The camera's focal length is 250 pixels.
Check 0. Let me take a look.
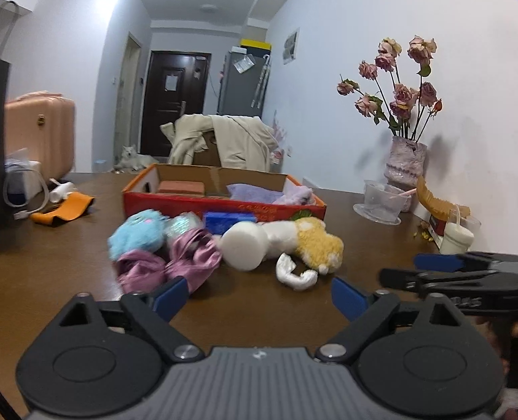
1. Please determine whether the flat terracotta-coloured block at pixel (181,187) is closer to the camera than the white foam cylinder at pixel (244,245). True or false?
False.
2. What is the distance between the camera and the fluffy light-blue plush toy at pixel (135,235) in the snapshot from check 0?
286 millimeters.
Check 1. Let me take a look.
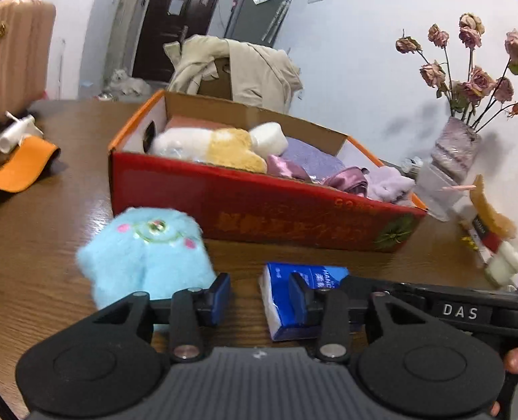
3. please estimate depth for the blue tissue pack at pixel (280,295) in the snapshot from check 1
150 millimeters.
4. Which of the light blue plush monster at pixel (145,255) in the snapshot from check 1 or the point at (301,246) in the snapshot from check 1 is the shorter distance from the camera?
The light blue plush monster at pixel (145,255) in the snapshot from check 1.
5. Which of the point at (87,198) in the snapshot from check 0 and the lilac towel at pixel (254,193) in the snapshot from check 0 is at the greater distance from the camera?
The lilac towel at pixel (254,193) in the snapshot from check 0.
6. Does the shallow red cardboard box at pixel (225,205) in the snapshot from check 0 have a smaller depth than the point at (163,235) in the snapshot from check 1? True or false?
False.
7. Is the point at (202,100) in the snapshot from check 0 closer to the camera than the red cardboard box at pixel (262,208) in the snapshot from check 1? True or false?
False.
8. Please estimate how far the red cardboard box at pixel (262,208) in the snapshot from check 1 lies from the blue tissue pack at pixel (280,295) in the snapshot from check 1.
73 millimeters.
